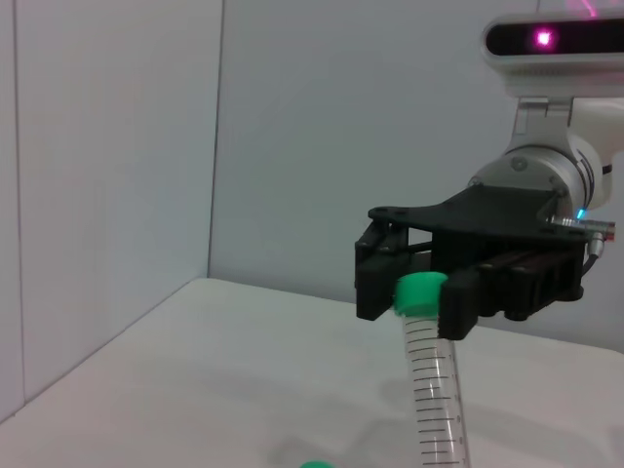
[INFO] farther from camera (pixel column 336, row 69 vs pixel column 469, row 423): pixel column 336, row 69
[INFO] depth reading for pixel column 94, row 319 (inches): 23
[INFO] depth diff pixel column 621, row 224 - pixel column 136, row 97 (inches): 5
